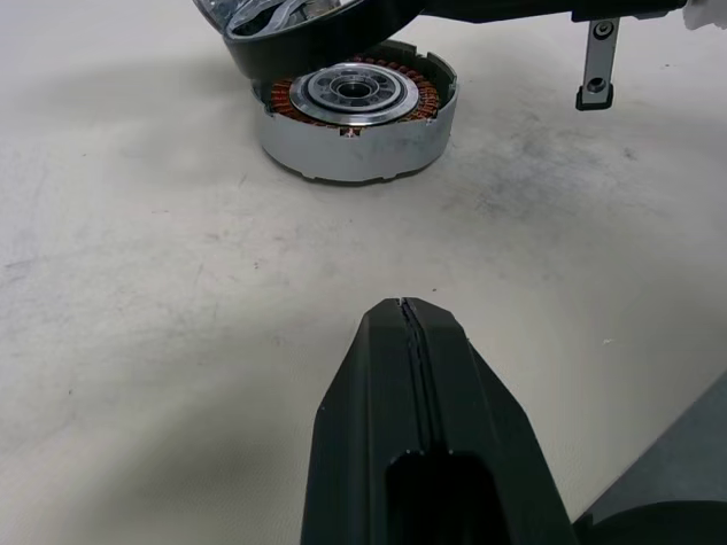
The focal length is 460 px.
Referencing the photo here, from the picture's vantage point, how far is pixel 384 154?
0.182 meters

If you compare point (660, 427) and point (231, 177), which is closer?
point (660, 427)

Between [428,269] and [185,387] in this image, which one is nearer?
[185,387]

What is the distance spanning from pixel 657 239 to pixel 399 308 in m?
0.141

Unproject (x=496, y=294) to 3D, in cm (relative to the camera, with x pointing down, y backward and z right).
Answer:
(0.8, -15.8, 4.6)

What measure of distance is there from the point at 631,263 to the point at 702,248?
3.3cm

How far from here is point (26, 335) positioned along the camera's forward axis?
0.140 metres

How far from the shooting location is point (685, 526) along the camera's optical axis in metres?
0.112

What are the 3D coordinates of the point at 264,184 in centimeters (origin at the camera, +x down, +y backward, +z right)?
(-3.8, -19.6, -4.3)

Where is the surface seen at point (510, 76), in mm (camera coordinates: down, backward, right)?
(-119, -271, 88)

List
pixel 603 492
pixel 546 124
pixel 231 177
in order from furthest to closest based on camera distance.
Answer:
pixel 546 124, pixel 231 177, pixel 603 492

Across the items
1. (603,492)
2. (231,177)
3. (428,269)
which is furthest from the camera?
(231,177)

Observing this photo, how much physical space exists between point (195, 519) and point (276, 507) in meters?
0.019

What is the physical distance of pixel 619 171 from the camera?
0.209 meters

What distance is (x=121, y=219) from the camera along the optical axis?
17.7 centimetres

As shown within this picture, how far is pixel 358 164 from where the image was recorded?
0.601 ft

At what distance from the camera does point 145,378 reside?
0.131 meters

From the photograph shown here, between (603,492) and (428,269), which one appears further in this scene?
(428,269)

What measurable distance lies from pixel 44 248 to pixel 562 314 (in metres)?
0.188

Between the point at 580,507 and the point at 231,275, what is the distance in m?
0.127

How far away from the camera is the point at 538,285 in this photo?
161mm

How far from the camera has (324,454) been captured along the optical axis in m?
0.064

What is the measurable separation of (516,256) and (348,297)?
66mm
